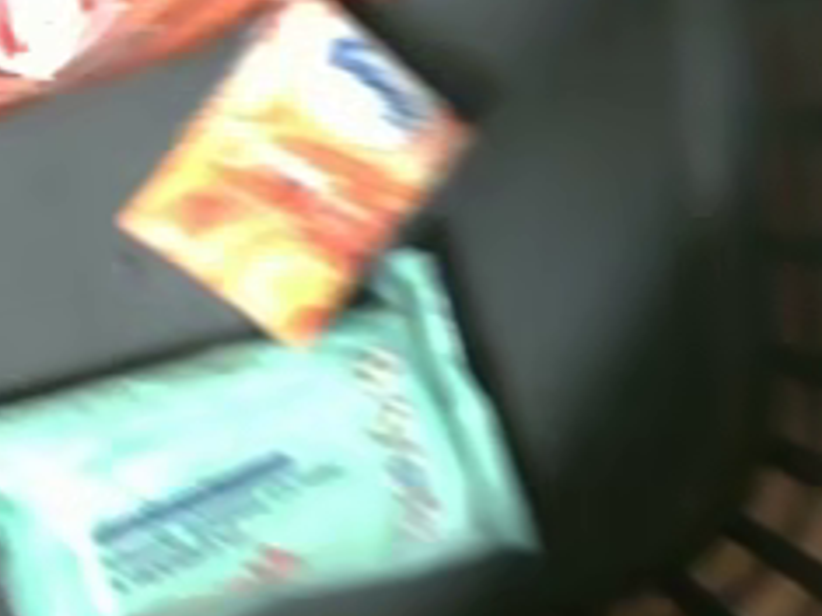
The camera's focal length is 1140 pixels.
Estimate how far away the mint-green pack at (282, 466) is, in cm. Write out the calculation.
True size: about 12.7 cm
Opposite edges: (3, 577), (478, 389)
Size in pixels = sqrt((478 - 3)^2 + (577 - 389)^2) = 511 px
Distance = focal length * true size / size in pixels = 1140 * 12.7 / 511 = 28.3 cm
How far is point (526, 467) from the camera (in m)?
0.326
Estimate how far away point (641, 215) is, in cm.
33.2
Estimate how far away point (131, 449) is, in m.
0.274
